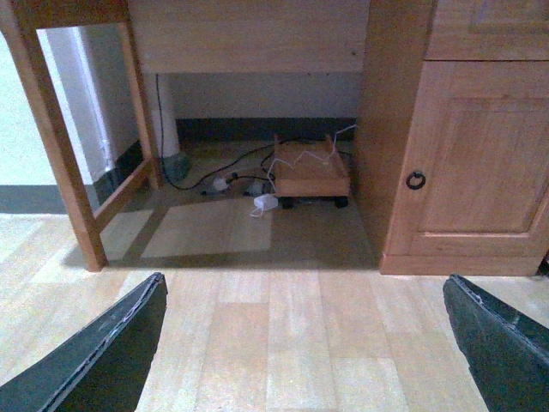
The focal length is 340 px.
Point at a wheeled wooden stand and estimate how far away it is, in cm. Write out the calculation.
Location: (313, 178)
Edges: (274, 172), (346, 172)
Apparent span = 346 - 274 = 72 px
Physical span ~ 26.3 cm
Distance from the camera = focal length * physical span / apparent span = 340 * 26.3 / 72 = 124.2 cm
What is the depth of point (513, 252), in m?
0.853
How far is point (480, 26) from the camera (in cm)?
61.6
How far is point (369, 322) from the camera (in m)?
0.778
